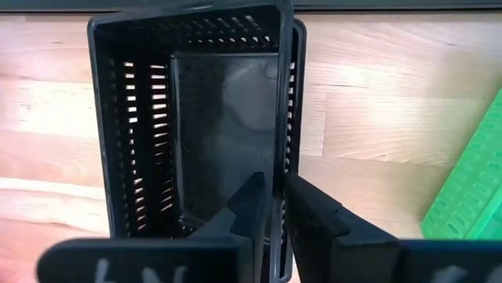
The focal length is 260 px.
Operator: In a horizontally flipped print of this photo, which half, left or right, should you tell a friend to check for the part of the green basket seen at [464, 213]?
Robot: left
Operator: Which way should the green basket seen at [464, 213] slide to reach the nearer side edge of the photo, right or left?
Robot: right
